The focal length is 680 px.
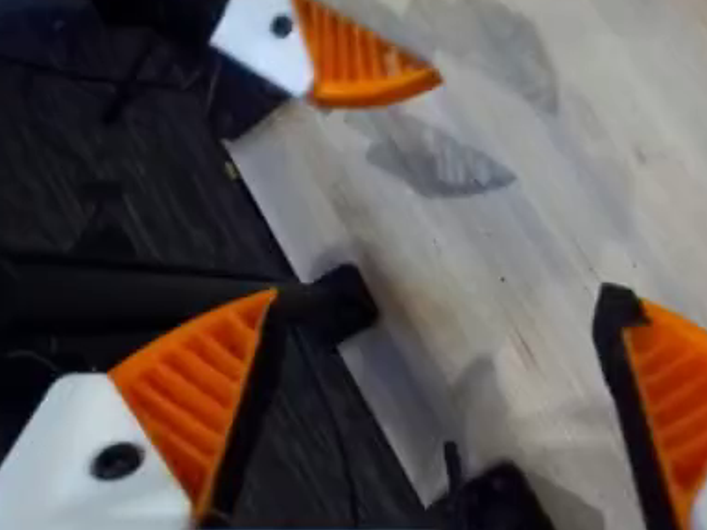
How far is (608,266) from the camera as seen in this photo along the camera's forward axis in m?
0.409

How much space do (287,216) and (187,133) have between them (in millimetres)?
1094

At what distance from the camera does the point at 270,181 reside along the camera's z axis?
0.505 metres

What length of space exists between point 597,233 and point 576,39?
0.416 ft

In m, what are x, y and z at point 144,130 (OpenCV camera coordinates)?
(-0.456, -0.298, 1.557)

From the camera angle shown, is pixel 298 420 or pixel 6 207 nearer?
pixel 298 420

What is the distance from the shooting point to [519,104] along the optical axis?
1.435ft

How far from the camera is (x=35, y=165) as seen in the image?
1.663m

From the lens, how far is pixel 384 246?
1.532 feet

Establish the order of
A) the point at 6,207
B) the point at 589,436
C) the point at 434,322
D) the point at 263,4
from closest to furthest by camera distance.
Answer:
the point at 263,4
the point at 589,436
the point at 434,322
the point at 6,207

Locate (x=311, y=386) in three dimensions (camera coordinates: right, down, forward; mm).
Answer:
(-80, 238, 1326)

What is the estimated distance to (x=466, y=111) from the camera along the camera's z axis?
45.1cm

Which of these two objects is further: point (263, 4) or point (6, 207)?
point (6, 207)

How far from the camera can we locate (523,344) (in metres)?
0.426

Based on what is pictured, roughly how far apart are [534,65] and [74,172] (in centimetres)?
139.9

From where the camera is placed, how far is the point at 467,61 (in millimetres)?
453

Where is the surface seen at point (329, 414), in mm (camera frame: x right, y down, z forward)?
(-44, 289, 1308)

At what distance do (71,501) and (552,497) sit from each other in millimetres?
345

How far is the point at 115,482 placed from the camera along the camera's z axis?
0.457 ft

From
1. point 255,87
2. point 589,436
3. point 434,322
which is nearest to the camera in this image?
point 589,436

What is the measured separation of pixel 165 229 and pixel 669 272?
1.267m

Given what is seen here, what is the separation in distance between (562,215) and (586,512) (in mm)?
187

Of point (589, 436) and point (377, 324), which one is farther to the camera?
point (377, 324)
